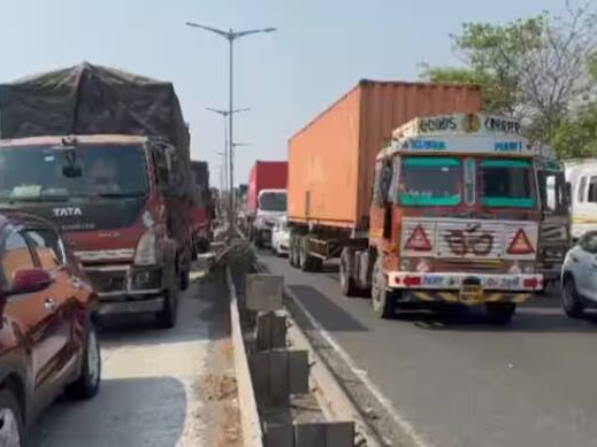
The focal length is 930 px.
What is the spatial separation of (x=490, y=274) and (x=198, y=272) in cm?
1027

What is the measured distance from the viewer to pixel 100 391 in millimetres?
8320

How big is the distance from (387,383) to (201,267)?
49.7 ft

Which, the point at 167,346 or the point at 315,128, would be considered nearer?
the point at 167,346

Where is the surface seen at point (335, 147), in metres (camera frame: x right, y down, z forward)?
(0.73, -1.51, 18.60)

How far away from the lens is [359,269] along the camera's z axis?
53.5ft

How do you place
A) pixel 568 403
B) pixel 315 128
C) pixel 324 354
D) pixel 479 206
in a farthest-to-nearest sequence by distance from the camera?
pixel 315 128 → pixel 479 206 → pixel 324 354 → pixel 568 403

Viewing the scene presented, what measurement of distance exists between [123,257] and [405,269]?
13.1 ft

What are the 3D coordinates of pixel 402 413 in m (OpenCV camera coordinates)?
(0.85, 1.56, 7.72)

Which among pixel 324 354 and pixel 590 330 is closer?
pixel 324 354

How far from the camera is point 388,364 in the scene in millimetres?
9986

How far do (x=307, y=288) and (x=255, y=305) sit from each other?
29.5ft

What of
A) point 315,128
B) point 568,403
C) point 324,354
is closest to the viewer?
point 568,403

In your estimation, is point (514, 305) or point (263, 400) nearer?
point (263, 400)

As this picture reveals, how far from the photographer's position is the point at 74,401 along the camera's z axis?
7.82 m

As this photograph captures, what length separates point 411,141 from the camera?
13025mm

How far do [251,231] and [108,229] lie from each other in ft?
93.5

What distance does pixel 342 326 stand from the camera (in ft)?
42.5

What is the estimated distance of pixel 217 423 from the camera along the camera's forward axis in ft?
23.4

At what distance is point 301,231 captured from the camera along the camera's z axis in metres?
24.9

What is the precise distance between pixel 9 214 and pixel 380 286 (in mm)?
7819

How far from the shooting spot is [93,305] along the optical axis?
8078mm

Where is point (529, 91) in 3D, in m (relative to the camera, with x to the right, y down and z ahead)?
(9.75, -5.58, 39.65)
